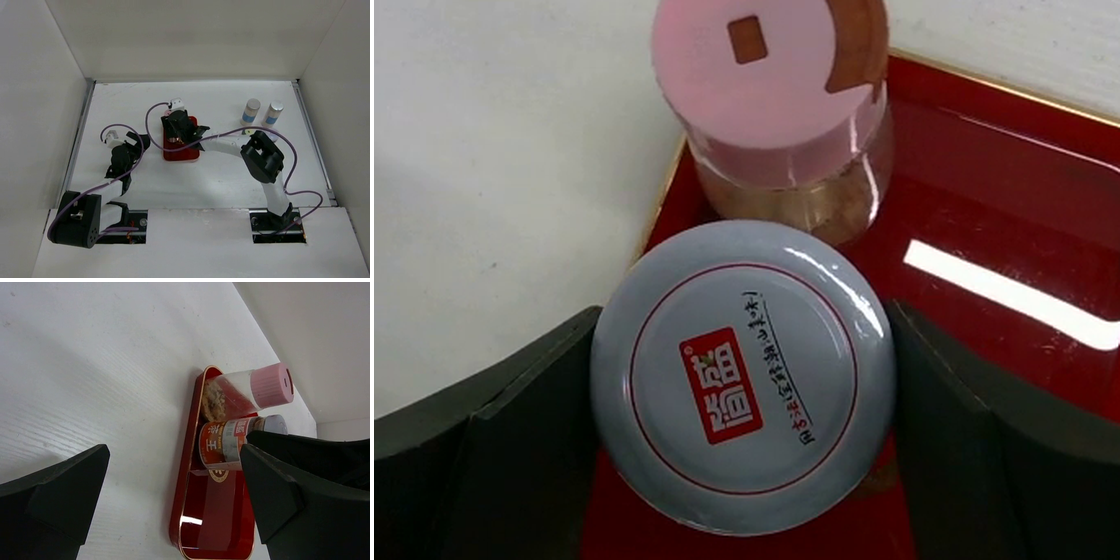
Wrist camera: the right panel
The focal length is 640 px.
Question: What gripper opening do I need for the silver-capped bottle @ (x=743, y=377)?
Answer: 58 millimeters

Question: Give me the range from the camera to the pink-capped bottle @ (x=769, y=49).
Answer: 121 millimeters

